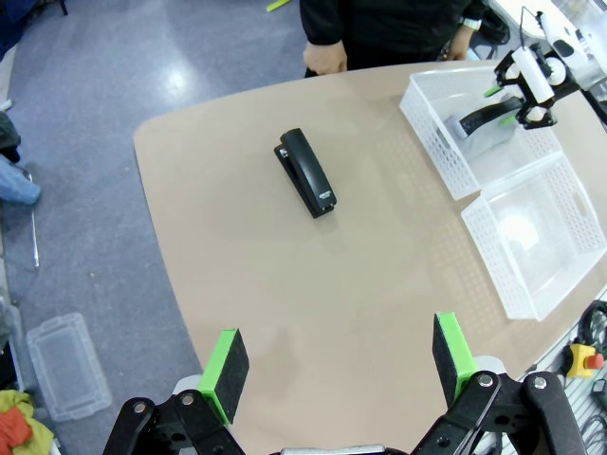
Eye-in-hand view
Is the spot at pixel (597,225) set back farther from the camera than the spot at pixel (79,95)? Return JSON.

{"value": false}

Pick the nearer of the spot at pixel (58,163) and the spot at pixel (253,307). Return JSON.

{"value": "spot at pixel (253,307)"}

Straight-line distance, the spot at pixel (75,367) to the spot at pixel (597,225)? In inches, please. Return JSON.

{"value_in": 66.3}

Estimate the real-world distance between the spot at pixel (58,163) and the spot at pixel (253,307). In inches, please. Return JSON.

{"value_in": 59.9}

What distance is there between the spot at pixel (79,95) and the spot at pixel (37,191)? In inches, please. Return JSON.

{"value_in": 23.8}

